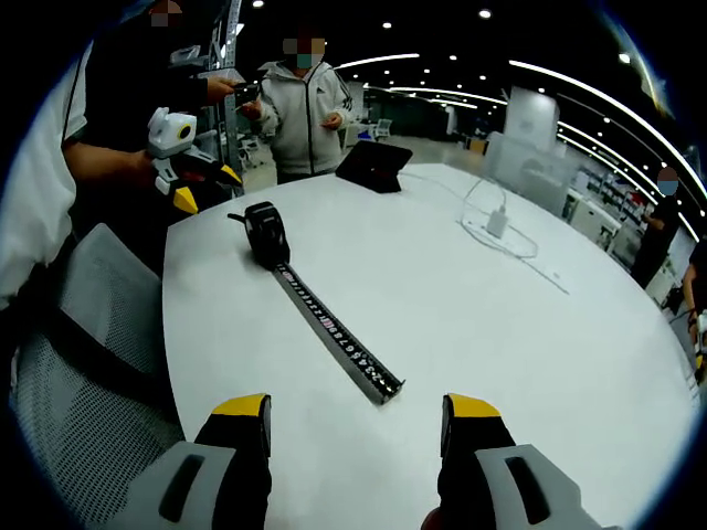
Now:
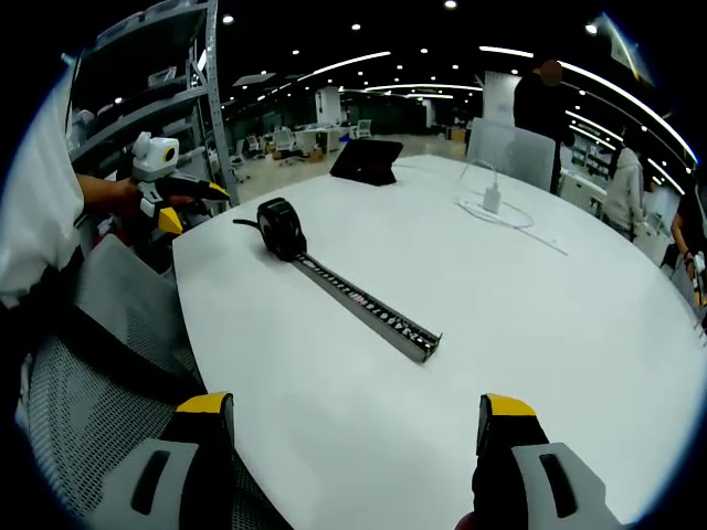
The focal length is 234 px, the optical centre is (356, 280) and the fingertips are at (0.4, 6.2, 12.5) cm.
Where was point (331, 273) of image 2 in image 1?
[308, 290]
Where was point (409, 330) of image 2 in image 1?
[372, 369]
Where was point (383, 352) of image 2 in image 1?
[344, 386]
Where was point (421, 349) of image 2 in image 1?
[380, 392]
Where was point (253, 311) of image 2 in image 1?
[226, 321]
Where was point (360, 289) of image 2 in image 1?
[332, 314]
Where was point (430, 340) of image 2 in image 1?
[392, 384]
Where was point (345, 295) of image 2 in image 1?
[316, 318]
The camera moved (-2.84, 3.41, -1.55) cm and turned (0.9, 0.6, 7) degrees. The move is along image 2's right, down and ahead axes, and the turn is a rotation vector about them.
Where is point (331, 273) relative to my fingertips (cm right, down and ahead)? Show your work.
Same point in image 1: (308, 290)
Lens distortion: small
With the camera's turn undone = (308, 290) rotated by (-0.9, -0.6, -7) degrees = (307, 300)
Disparity in y = 300 - 273 = 27 px
Pixels from centre = 300 - 280 = 20 px
Depth = (focal length · move down - pixels from centre · move ahead) / disparity = (234 · 3.41 - 20 · (-1.55)) / 27 = (797.94 - (-31)) / 27 = 828.94 / 27 = 30.7 cm
Right of the camera = (x - centre x) · depth / focal length = (331 - 356) · 30.7 / 234 = -3.3 cm
Down from the camera = (y - centre y) · depth / focal length = (273 - 280) · 30.7 / 234 = -0.9 cm
From the fingertips = (right, down, depth) - fingertips = (-3.3, -0.9, 30.7) - (0.4, 6.2, 12.5) = (-3.7, -7.1, 18.2) cm
Between the fingers? no
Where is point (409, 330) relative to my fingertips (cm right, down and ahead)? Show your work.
Same point in image 1: (372, 369)
Lens distortion: small
With the camera's turn undone = (372, 369) rotated by (-0.9, -0.6, -7) degrees = (381, 371)
Disparity in y = 371 - 330 = 41 px
Pixels from centre = 371 - 280 = 91 px
Depth = (focal length · move down - pixels from centre · move ahead) / disparity = (234 · 3.41 - 91 · (-1.55)) / 41 = (797.94 - (-141.05)) / 41 = 938.99 / 41 = 22.9 cm
Right of the camera ≈ 5.3 cm
Down from the camera ≈ 5.0 cm
From the fingertips = (right, down, depth) - fingertips = (5.3, 5.0, 22.9) - (0.4, 6.2, 12.5) = (4.9, -1.2, 10.4) cm
Between the fingers? no
